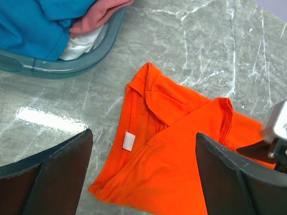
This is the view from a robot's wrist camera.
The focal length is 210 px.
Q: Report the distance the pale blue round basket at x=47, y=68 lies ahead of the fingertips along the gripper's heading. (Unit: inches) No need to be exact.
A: 4
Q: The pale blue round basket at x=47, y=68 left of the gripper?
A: yep
